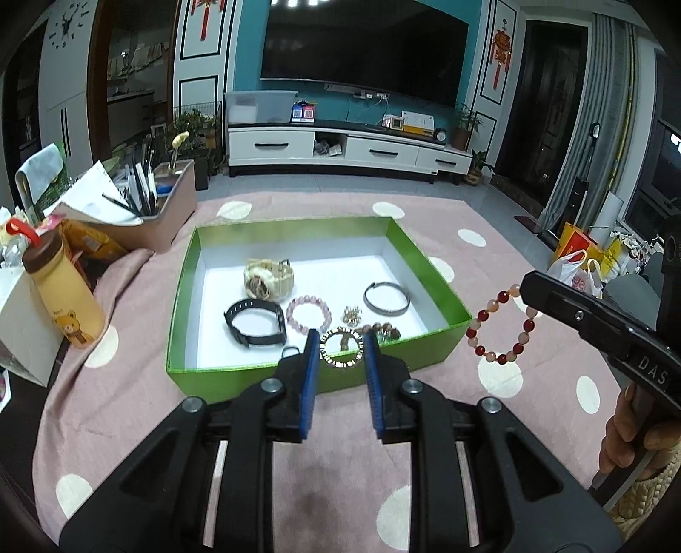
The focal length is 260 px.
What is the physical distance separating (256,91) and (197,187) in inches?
29.28

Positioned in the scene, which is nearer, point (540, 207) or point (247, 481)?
point (247, 481)

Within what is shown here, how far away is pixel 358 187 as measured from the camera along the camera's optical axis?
1.777m

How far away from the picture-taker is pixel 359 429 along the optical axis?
0.681 feet

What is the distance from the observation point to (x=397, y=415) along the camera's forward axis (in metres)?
0.069

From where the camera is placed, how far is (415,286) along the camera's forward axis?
0.328m

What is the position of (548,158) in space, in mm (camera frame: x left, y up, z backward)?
(-2342, 1252, -2043)

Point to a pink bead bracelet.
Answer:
(308,312)

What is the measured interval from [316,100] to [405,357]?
207.5 cm

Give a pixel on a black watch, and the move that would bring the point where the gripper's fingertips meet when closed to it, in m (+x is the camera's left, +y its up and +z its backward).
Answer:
(255, 323), offset (0.097, -0.026, -0.154)

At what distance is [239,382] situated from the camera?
0.177m

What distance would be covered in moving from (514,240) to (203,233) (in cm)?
192.8

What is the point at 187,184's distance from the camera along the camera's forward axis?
1.328 ft

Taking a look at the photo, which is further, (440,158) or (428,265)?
(440,158)

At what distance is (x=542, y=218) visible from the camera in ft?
6.097

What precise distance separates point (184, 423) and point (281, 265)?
11.16 inches

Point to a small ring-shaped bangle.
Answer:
[341,348]

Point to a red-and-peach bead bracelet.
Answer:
[502,327]

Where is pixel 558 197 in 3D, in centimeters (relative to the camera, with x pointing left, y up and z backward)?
(-191.6, 63.9, -164.3)

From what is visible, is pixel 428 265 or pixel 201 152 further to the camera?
pixel 201 152

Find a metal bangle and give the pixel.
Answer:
(386,298)

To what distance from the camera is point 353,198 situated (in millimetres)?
570

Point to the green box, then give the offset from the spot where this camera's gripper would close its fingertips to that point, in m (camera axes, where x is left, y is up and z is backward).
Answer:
(450, 297), offset (-0.119, 0.005, -0.133)
